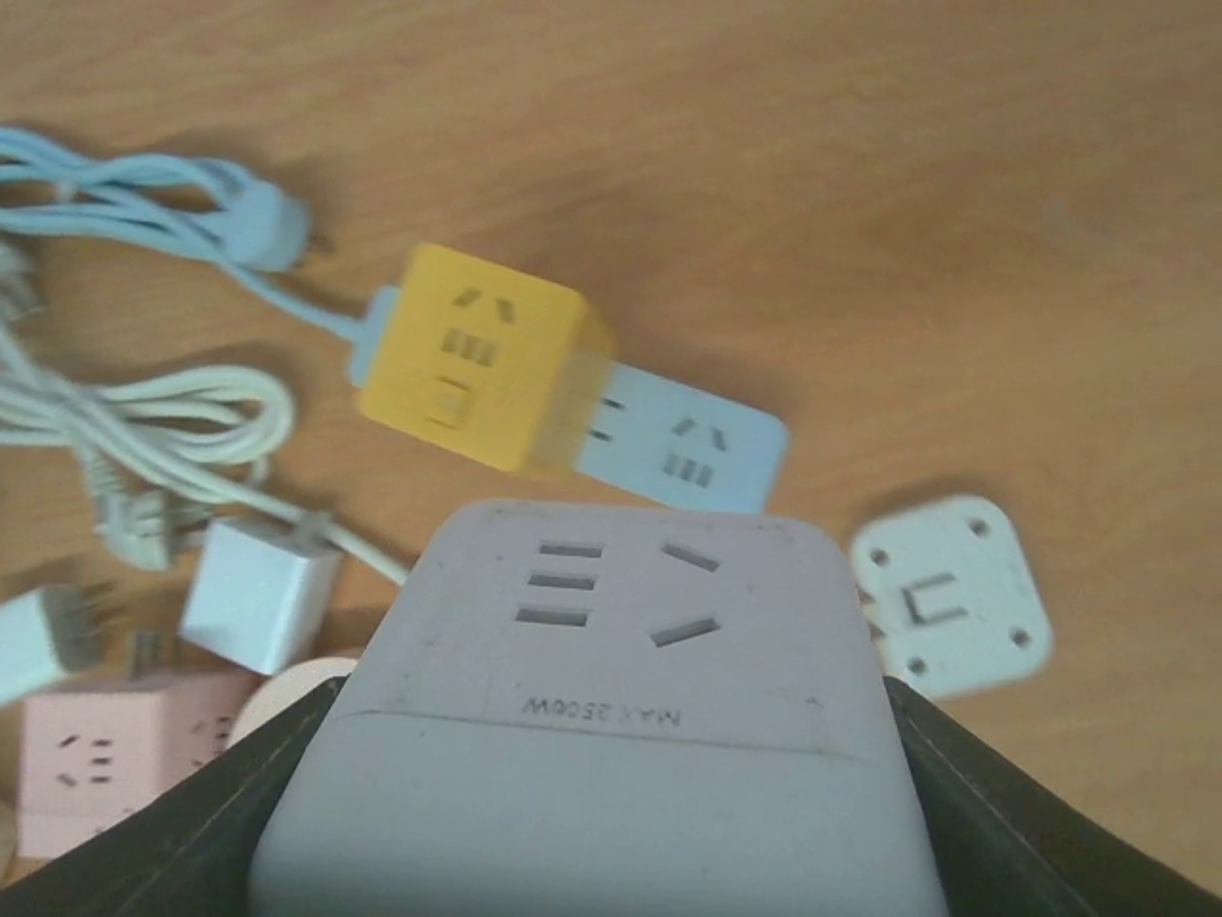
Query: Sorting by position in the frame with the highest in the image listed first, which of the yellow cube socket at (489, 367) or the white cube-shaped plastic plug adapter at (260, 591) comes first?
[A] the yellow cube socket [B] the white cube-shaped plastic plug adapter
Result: [A] the yellow cube socket
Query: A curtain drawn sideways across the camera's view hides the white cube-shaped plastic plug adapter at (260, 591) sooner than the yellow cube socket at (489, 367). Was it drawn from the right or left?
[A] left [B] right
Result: [A] left
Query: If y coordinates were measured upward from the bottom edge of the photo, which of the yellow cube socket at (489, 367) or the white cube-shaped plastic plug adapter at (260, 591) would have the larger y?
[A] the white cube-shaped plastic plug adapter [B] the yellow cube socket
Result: [B] the yellow cube socket
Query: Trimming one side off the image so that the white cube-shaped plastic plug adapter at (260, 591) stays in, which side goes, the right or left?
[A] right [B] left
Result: [A] right
